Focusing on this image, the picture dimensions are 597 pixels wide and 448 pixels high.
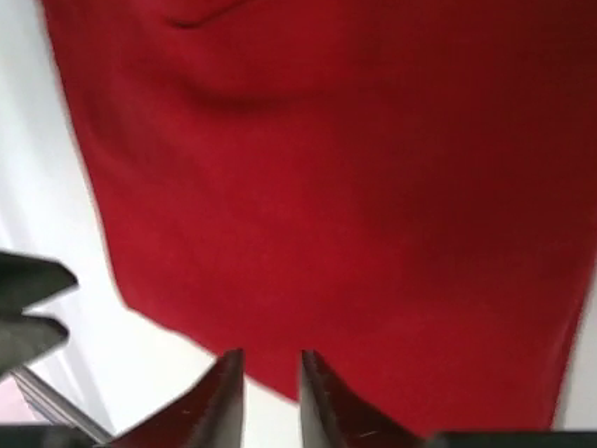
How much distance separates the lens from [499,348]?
0.539 feet

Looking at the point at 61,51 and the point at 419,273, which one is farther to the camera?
the point at 61,51

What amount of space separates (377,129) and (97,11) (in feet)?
0.421

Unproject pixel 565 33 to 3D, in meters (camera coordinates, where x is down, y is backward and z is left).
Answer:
(-0.038, -0.114, -0.053)

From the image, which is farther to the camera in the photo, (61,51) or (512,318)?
(61,51)

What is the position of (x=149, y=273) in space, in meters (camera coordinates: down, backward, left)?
(0.026, -0.288, 0.079)

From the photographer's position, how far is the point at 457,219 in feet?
0.492

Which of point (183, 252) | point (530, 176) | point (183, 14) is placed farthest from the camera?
point (183, 252)

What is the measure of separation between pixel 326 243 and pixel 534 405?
0.082m

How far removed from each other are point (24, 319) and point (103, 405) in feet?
1.478

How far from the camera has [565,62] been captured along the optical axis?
0.116 metres

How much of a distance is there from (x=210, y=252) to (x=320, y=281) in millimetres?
62

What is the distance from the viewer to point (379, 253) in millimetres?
174

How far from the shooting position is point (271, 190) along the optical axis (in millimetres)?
191

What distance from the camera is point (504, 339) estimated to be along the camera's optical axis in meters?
0.161

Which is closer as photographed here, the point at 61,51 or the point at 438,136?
the point at 438,136

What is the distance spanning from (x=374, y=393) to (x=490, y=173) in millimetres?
111

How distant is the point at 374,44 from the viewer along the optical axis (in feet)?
0.467

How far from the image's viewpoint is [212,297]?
0.852 feet

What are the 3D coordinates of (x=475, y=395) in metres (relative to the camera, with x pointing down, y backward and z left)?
(0.057, -0.181, -0.059)

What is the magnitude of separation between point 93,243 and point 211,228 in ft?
0.547

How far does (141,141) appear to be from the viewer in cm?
23.5

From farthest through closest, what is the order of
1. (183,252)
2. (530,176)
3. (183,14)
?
(183,252)
(183,14)
(530,176)
